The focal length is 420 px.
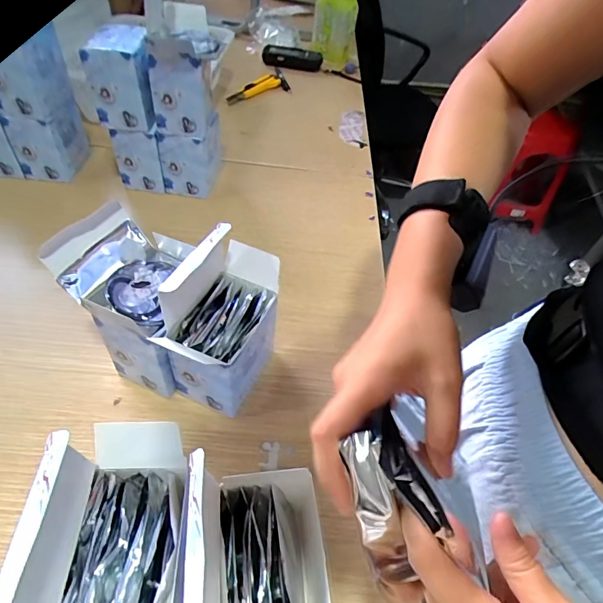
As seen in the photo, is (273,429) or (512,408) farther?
(273,429)

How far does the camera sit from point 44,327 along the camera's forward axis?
0.486m

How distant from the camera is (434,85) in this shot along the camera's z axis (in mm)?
2173

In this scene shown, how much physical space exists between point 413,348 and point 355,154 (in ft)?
2.131

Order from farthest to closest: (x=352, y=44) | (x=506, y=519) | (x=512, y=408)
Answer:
(x=352, y=44) > (x=512, y=408) > (x=506, y=519)

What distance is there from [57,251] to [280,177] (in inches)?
17.55

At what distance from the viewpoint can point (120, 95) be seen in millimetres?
565

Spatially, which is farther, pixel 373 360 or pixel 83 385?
pixel 83 385

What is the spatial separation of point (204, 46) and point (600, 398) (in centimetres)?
58.6

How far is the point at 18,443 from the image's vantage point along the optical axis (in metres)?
0.396

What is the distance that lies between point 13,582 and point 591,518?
0.303 m

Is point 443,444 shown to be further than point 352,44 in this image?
No

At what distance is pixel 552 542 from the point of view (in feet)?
0.845

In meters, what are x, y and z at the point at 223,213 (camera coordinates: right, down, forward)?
(-0.120, -0.135, 0.643)

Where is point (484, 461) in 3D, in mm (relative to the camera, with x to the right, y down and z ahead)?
(131, 115, 301)

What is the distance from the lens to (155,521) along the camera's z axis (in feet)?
0.961

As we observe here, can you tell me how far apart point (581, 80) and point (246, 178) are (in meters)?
0.524

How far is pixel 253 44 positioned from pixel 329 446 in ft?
4.144

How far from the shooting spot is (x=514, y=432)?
288 millimetres

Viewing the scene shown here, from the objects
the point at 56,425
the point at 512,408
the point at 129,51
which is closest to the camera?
the point at 512,408

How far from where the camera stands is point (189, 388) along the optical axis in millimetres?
420

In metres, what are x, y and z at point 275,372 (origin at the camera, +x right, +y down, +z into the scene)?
(-0.029, 0.080, 0.472)

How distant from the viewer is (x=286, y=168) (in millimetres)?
749
